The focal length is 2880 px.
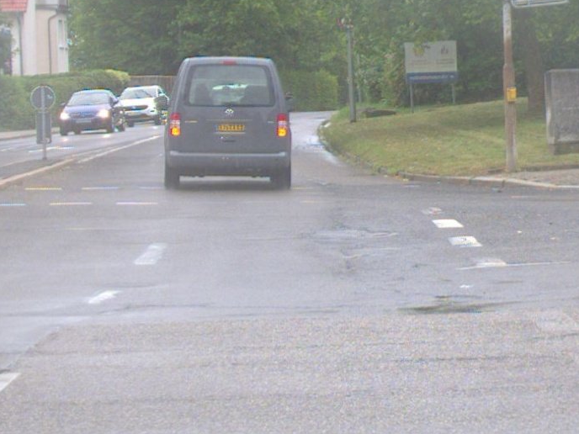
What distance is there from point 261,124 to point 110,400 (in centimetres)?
2448

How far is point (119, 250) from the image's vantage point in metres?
27.7

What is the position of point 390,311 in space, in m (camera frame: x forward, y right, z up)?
(19.73, 0.69, -0.64)

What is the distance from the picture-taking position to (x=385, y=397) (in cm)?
1425

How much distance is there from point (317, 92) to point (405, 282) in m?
16.2

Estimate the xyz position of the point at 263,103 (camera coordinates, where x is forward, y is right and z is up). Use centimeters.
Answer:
(3866, -35, 152)

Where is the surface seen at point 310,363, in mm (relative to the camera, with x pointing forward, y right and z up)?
(16061, 116, -808)

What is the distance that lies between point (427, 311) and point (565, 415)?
254 inches

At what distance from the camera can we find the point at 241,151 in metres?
38.7

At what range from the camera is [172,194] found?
39482mm

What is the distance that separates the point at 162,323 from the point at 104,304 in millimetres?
1489

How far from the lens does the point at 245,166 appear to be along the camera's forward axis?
38601 mm

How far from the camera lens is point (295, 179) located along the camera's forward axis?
39367 millimetres

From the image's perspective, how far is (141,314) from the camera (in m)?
20.0

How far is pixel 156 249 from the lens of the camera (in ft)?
91.0

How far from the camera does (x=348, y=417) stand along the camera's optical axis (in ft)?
44.0
